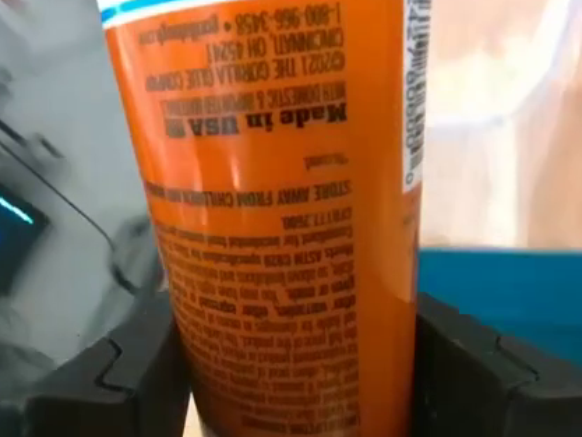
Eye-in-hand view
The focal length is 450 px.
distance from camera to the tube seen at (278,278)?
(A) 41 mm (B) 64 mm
(B)
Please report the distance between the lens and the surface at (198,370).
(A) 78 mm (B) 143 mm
(A)
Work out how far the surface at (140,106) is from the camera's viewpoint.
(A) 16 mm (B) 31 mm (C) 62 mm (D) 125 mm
(C)
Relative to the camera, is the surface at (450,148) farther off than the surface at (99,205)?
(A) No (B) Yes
(A)
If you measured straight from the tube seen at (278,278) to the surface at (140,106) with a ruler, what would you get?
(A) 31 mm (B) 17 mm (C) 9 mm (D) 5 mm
(A)
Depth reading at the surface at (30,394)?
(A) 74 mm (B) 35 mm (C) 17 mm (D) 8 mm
(B)
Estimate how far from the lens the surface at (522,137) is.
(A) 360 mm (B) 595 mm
(A)
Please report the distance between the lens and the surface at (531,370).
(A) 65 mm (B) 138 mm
(A)
